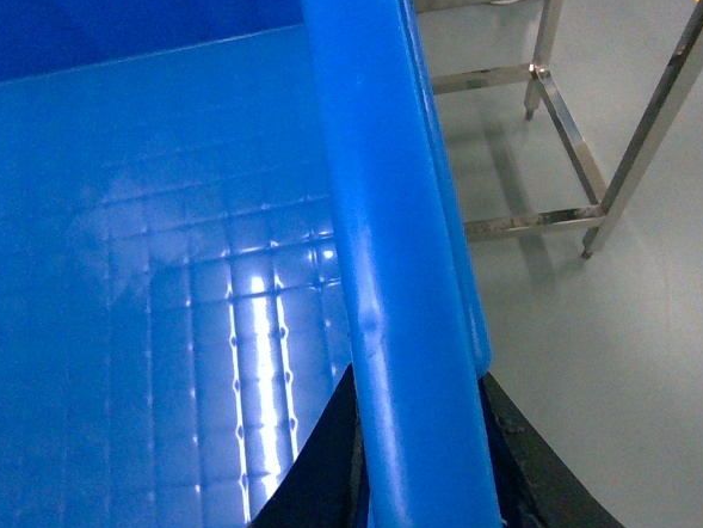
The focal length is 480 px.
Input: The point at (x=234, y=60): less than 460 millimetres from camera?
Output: yes
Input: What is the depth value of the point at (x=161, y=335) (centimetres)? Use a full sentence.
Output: Along the camera's viewing axis, the point at (x=161, y=335) is 23.5 centimetres out.
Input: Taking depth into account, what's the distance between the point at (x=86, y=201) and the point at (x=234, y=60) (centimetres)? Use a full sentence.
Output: The segment joining the point at (x=86, y=201) and the point at (x=234, y=60) has a length of 11.2 centimetres.
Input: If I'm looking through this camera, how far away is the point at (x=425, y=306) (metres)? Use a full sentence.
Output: Seen from the camera, the point at (x=425, y=306) lies at a depth of 0.068 metres.
